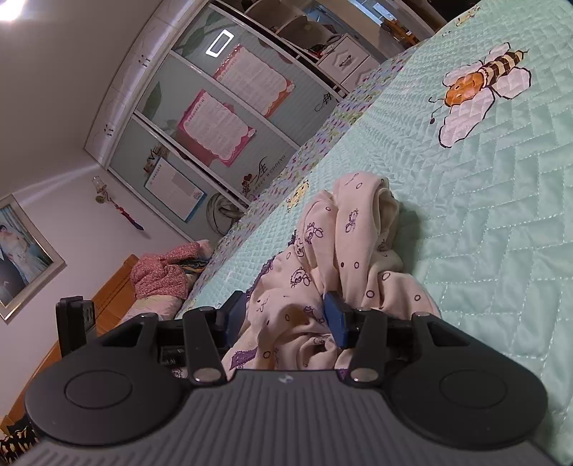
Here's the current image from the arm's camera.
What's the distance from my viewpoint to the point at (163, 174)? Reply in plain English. The point at (163, 174) has a depth from the camera of 236.0 cm.
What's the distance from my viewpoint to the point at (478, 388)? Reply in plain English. In camera coordinates, the point at (478, 388) has a depth of 4.2 cm.
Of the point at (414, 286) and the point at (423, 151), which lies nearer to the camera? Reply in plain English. In the depth comparison of the point at (414, 286) and the point at (423, 151), the closer one is the point at (414, 286).
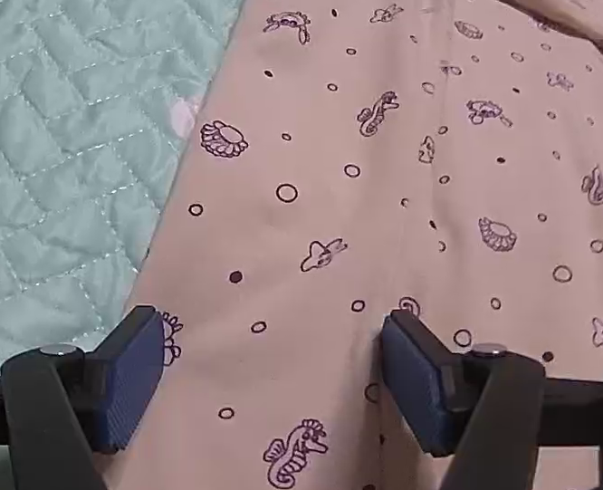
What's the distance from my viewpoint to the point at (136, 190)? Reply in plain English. The point at (136, 190) has a depth from the camera of 17.7 cm.
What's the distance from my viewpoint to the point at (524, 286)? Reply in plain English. In camera coordinates, the point at (524, 286) has a depth of 18.5 cm.
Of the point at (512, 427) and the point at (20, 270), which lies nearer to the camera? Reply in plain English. In the depth comparison of the point at (512, 427) and the point at (20, 270), the closer one is the point at (512, 427).
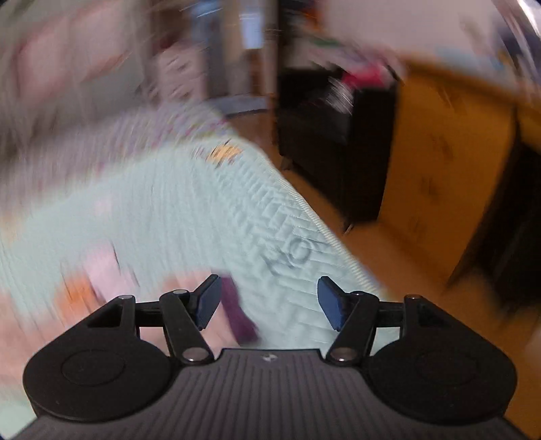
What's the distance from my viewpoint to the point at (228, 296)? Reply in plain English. The point at (228, 296) has a depth from the camera of 21.3 cm.
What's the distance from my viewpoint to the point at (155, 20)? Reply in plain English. In camera coordinates, the point at (155, 20) has a depth of 132.2 cm.
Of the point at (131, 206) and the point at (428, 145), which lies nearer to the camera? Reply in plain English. In the depth comparison of the point at (131, 206) and the point at (428, 145), the closer one is the point at (131, 206).
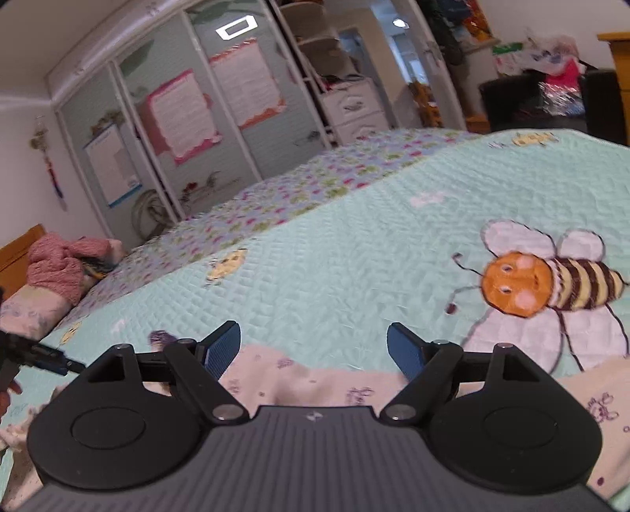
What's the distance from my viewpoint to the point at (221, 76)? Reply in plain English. The point at (221, 76) has a depth from the camera of 172.0 cm.
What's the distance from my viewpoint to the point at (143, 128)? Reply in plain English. In camera coordinates, the point at (143, 128) has a depth of 178.9 cm.
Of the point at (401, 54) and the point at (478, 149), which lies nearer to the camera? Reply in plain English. In the depth comparison of the point at (401, 54) and the point at (478, 149), the closer one is the point at (478, 149).
